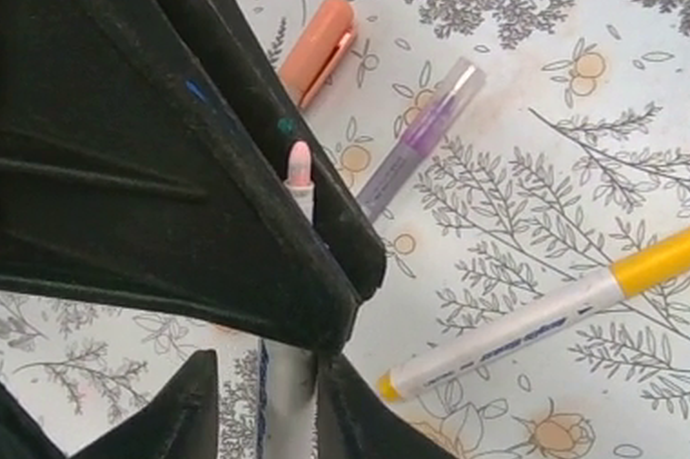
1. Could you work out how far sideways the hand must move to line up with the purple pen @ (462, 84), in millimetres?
Should be 72 millimetres to the right.
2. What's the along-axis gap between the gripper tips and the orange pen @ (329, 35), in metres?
About 0.180 metres.
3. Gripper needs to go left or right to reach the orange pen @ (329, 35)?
Right for the orange pen @ (329, 35).
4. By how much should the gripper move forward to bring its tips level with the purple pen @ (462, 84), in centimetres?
The purple pen @ (462, 84) is 15.0 centimetres ahead.
